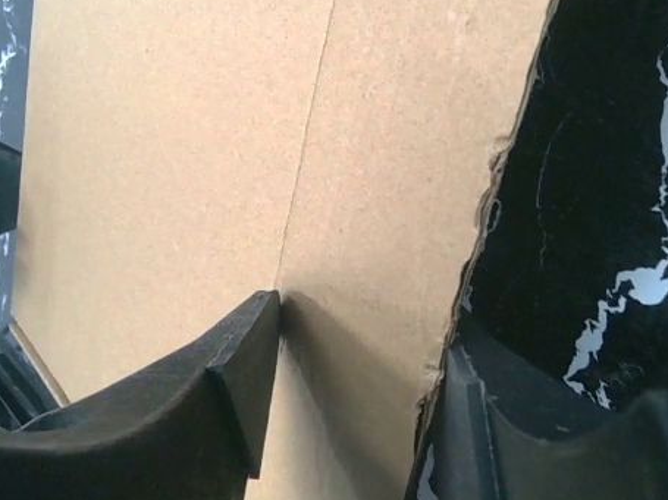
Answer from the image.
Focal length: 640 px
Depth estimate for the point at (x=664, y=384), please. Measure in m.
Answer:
0.146 meters
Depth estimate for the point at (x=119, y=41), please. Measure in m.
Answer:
0.205 meters
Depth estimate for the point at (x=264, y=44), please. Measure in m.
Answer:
0.148 meters
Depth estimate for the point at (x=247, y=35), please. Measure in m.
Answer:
0.153 meters
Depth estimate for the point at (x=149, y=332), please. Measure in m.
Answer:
0.204 meters
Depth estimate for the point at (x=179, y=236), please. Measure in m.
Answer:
0.185 meters
